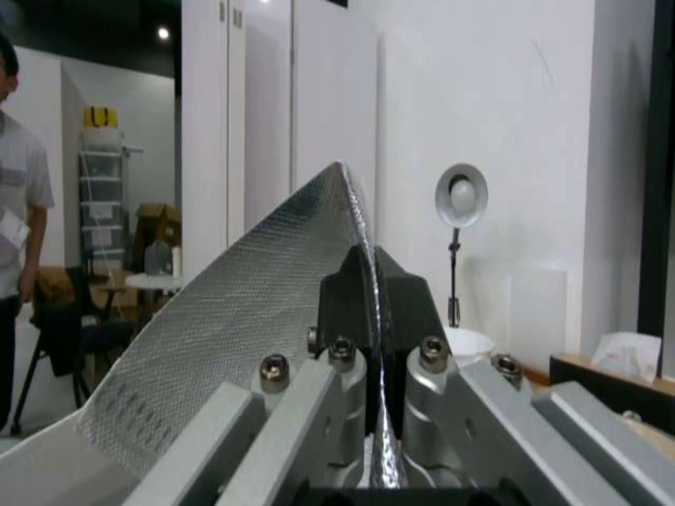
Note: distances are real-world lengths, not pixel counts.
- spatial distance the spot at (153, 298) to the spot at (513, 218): 3.58 m
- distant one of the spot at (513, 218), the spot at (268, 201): The spot at (268, 201)
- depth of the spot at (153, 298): 3.56 m
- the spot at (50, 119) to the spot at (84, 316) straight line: 1.32 m
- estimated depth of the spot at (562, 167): 0.87 m
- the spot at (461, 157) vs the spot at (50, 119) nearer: The spot at (461, 157)
